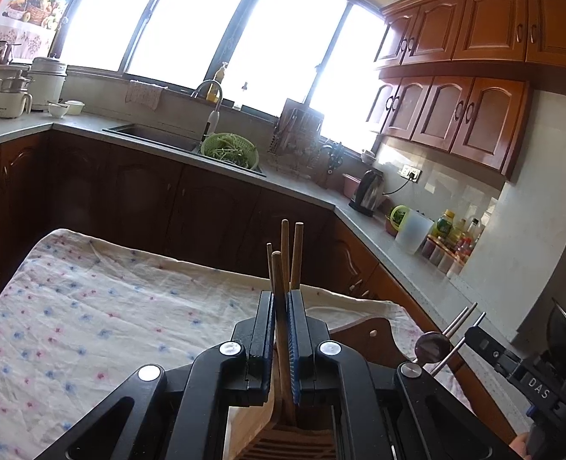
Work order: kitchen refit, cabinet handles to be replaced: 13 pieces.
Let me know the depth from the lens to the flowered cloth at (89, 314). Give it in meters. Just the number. 0.263
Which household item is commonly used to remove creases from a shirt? A clothes iron
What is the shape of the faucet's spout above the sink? The spout is curved in an arch.
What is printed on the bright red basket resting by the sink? The basket by the sink is green, not red.
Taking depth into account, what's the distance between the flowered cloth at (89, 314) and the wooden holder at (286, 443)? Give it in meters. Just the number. 0.283
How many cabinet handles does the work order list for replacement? The work order lists 13 pieces.
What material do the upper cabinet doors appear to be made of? Reddish-brown wood
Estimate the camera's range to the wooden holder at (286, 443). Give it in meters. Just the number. 0.150
